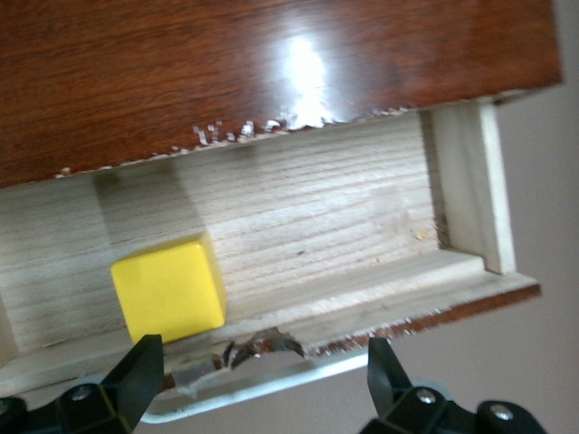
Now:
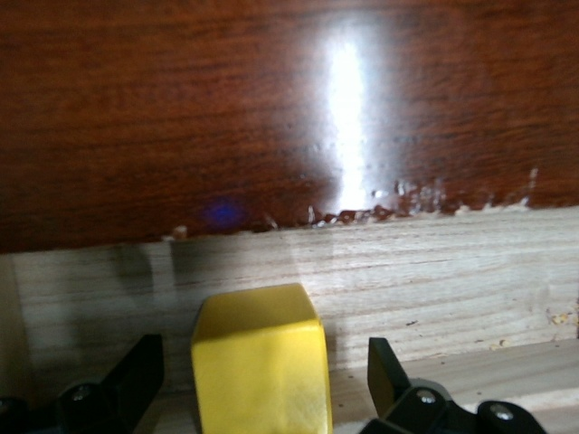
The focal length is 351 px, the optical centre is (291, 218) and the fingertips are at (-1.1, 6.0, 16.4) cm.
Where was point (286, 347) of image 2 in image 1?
[178, 262]
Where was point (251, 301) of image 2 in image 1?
[163, 244]
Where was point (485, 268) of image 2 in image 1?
[352, 202]
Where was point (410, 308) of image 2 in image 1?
[298, 241]
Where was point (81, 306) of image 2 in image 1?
[41, 269]
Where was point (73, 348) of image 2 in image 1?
[40, 302]
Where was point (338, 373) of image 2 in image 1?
[249, 298]
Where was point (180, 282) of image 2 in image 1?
[114, 241]
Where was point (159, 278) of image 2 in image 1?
[98, 240]
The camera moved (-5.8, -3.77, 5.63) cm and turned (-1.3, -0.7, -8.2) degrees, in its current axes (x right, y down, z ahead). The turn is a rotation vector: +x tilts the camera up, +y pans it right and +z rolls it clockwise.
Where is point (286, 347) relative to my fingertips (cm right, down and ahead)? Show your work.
Same point in image 1: (178, 262)
Lens distortion: small
With the camera's turn undone = (178, 262) rotated by (1.3, 0.7, 8.2) degrees = (178, 238)
Parallax in y = 238 - 347 = -109 px
Pixels from centre = 238 - 218 = 20 px
Depth = (focal length · move down - pixels from centre · move ahead) / parallax = (351 · (-3.77) - 20 · 5.63) / (-109) = (-1323.27 - 112.6) / (-109) = -1435.87 / (-109) = 13.2 cm
Right of the camera = (x - centre x) · depth / focal length = (286 - 291) · 13.2 / 351 = -0.2 cm
Down from the camera = (y - centre y) · depth / focal length = (347 - 218) · 13.2 / 351 = 4.9 cm
Offset = (right, down, depth) - fingertips = (-0.2, 4.9, 13.2) - (-1.1, 6.0, 16.4) = (0.9, -1.1, -3.2) cm
Between the fingers? maybe
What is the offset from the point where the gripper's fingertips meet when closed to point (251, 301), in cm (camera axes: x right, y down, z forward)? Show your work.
Same point in image 1: (163, 244)
Lens distortion: small
With the camera's turn undone = (163, 244) rotated by (1.3, 0.7, 8.2) degrees = (166, 218)
Parallax in x = 166 - 251 = -85 px
Pixels from centre = 166 - 291 = -125 px
Depth = (focal length · move right - pixels from centre · move ahead) / parallax = (351 · (-5.8) - (-125) · 5.63) / (-85) = (-2035.8 - (-703.75)) / (-85) = -1332.05 / (-85) = 15.7 cm
Right of the camera = (x - centre x) · depth / focal length = (251 - 291) · 15.7 / 351 = -1.8 cm
Down from the camera = (y - centre y) · depth / focal length = (301 - 218) · 15.7 / 351 = 3.7 cm
Offset = (right, down, depth) - fingertips = (-1.8, 3.7, 15.7) - (-1.1, 6.0, 16.4) = (-0.7, -2.3, -0.7) cm
Between the fingers? no
